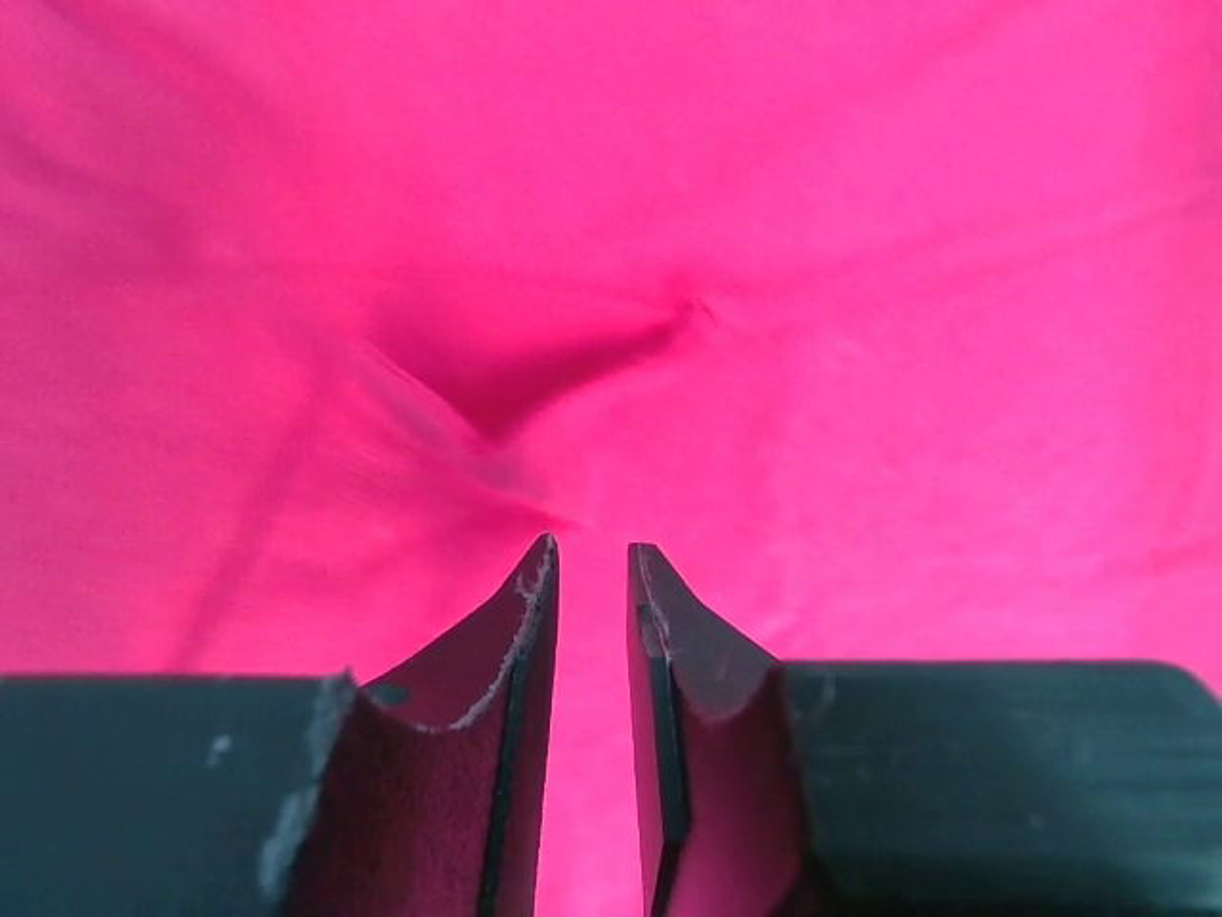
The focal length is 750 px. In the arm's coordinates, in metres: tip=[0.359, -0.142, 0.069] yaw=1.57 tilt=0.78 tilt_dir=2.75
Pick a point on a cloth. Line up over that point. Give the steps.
Cloth: at (821, 297)
Spot straight below the gripper: (526, 500)
Offset right in the image ~ 0.089 m
Offset up in the image ~ 0.054 m
Image right, in the arm's axes = (cos(yaw), sin(yaw)) = (cos(1.57), sin(1.57)) = (0.001, 1.000)
Image up, in the arm's axes = (-sin(yaw), cos(yaw)) = (-1.000, 0.001)
Move = offset right * image right + offset up * image up = 0.089 * (0.001, 1.000) + 0.054 * (-1.000, 0.001) = (-0.054, 0.089) m
Target = tip + move = (0.359, -0.142) + (-0.054, 0.089) = (0.305, -0.053) m
Length of the move = sqrt((-0.054)**2 + 0.089**2) = 0.104 m
Lined up already (within 0.02 m)? 0.104 >= 0.02, so no
